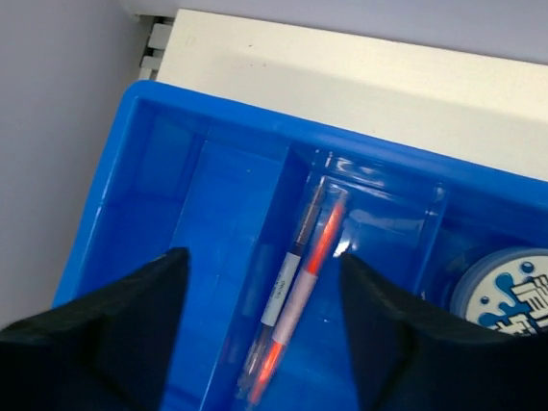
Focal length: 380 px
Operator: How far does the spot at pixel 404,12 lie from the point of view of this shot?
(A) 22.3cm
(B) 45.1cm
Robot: A
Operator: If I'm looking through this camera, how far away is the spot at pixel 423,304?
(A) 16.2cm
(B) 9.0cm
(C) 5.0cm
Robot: B
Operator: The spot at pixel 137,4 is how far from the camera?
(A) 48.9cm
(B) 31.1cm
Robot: B
